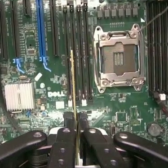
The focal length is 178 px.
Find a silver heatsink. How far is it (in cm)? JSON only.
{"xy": [19, 97], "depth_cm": 28.2}
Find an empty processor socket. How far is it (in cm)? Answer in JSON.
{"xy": [117, 58], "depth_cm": 27.2}
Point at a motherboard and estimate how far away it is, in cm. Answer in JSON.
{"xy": [52, 85], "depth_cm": 28.5}
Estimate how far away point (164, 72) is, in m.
0.268
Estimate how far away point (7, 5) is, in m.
0.279
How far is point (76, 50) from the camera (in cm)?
27.6
